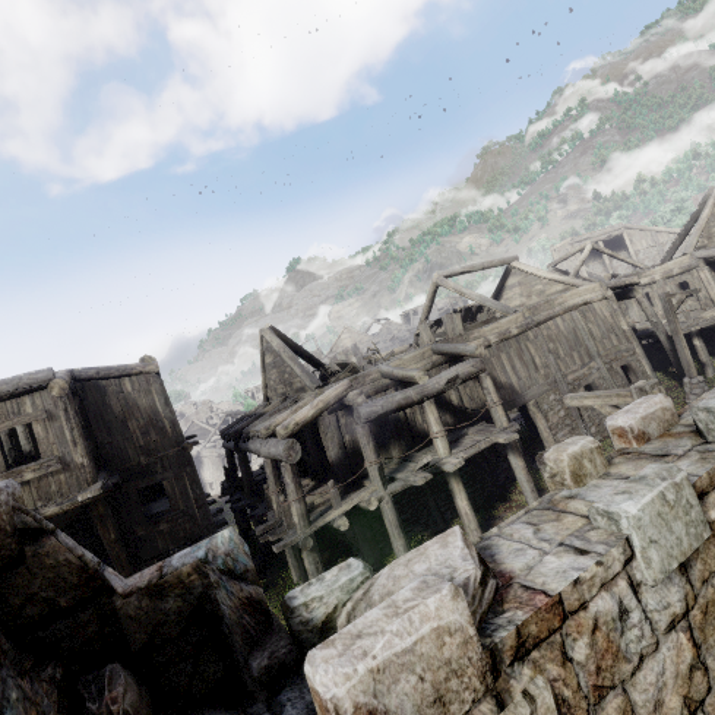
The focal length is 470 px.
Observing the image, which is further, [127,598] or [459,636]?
[127,598]

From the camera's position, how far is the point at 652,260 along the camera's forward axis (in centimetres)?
4700

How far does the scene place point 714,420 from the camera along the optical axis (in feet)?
10.8

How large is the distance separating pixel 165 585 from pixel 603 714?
207 cm

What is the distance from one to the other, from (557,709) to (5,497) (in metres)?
2.50

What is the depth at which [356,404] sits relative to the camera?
13425mm

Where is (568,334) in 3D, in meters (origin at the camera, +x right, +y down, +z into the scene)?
(8.79, -1.03, 19.70)

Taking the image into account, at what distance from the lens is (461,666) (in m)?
1.95

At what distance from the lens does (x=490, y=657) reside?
205 centimetres

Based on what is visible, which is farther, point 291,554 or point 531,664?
point 291,554

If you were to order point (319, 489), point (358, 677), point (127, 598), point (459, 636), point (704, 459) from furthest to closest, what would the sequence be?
point (319, 489) > point (704, 459) > point (127, 598) > point (459, 636) > point (358, 677)

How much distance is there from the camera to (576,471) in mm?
3226

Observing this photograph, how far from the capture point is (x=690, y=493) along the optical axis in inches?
110

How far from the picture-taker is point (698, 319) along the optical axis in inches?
895

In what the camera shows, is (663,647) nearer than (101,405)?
Yes

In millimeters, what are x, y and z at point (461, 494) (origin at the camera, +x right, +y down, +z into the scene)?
(2997, 3941, 14012)

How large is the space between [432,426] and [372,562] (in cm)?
462

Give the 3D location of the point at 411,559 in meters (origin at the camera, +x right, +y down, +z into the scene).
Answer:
(0.26, 0.98, 2.38)

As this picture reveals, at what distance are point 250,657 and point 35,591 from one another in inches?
37.9

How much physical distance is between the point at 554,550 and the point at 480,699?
89cm

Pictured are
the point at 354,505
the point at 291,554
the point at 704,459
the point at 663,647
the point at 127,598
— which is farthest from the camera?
the point at 291,554

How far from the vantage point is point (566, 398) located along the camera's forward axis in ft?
27.0

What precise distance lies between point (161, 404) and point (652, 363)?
26.9 m
